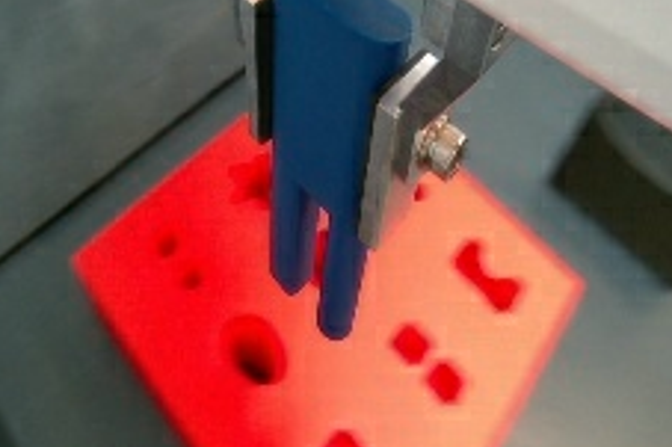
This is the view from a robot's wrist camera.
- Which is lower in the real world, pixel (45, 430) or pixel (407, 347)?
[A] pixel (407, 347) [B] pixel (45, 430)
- B
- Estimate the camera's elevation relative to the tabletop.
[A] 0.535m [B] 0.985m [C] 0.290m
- C
